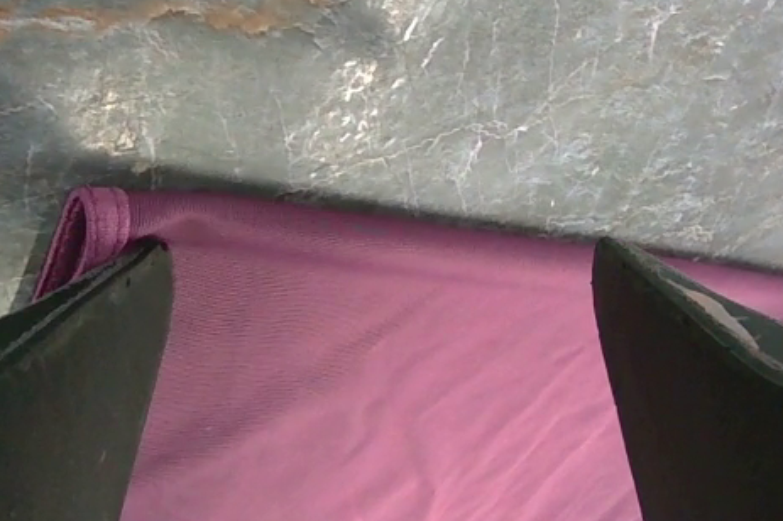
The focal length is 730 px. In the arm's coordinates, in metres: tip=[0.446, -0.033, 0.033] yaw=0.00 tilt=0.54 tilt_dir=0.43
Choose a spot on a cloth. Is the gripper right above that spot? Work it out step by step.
Cloth: at (383, 423)
Where the gripper would land: (329, 188)
Gap right in the picture ≈ 0.014 m
Gap up in the picture ≈ -0.110 m
Picture right, in the arm's axes = (cos(yaw), sin(yaw)) = (cos(0.00), sin(0.00)) = (1.000, 0.000)
Picture up, in the arm's axes = (-sin(yaw), cos(yaw)) = (0.000, 1.000)
Move = gap right × picture right + gap up × picture up = 0.014 × (1.000, 0.000) + (-0.110) × (0.000, 1.000) = (0.014, -0.110) m
Goal = tip + move = (0.446, -0.033) + (0.014, -0.110) = (0.460, -0.143) m
Length of the move = √(0.014² + (-0.110)²) = 0.111 m
Lined up (within 0.02 m)? 0.111 ≥ 0.02, so no
